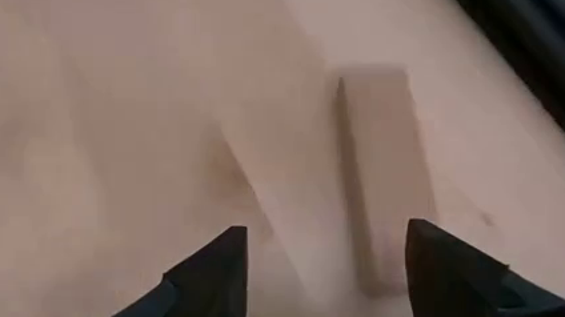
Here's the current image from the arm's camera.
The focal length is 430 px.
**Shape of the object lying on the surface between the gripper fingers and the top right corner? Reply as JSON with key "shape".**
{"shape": "long rectangular block"}

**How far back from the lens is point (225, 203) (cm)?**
About 15.1cm

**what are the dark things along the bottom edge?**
They look like the two fingers of the gripper.

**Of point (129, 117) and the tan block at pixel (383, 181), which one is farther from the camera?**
Point (129, 117)

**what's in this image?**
A blurry close-up of a tan rectangular block on a pale brownish surface, with two dark gripper fingers at the bottom edge and something black in the top right corner.

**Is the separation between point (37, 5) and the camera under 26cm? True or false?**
True

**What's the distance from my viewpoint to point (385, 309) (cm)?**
About 13.8cm

